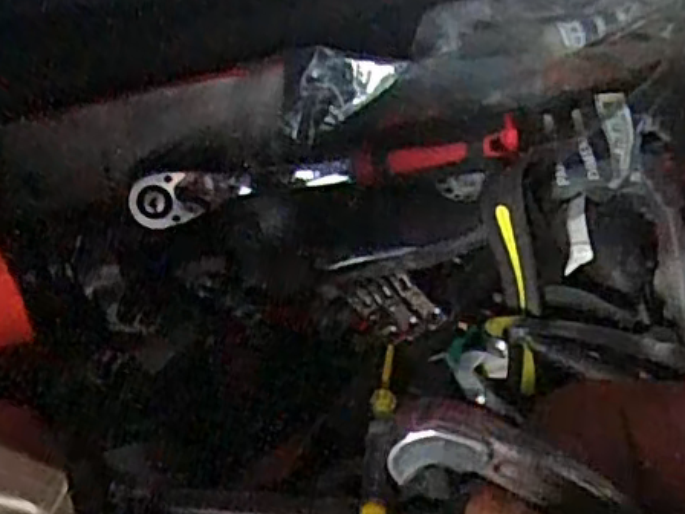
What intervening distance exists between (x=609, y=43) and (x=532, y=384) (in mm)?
263

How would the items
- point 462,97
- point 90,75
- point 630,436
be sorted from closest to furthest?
point 630,436 < point 90,75 < point 462,97

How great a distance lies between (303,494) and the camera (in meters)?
0.471

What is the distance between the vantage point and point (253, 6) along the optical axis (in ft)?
1.664

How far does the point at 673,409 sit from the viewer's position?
20.8cm

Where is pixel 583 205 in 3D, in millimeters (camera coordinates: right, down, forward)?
(151, -32, 542)

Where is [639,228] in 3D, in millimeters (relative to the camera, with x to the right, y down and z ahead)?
(187, -18, 543)

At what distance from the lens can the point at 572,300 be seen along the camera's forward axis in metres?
0.525

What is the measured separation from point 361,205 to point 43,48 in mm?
212

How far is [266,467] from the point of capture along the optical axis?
0.485 metres

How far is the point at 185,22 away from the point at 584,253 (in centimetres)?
27.8

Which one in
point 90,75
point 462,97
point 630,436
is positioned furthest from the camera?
point 462,97

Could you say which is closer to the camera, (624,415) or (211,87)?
(624,415)

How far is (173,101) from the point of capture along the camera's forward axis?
0.537 meters

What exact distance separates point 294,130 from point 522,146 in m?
0.154

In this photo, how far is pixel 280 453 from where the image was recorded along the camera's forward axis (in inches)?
19.53

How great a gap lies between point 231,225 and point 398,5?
0.170m

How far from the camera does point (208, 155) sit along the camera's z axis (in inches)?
22.11

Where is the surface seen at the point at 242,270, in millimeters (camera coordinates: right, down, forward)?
(-64, 8, 549)

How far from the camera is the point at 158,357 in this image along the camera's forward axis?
0.533 meters

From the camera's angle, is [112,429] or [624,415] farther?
[112,429]

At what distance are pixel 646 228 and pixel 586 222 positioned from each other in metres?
0.038

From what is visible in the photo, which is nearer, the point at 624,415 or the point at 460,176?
the point at 624,415
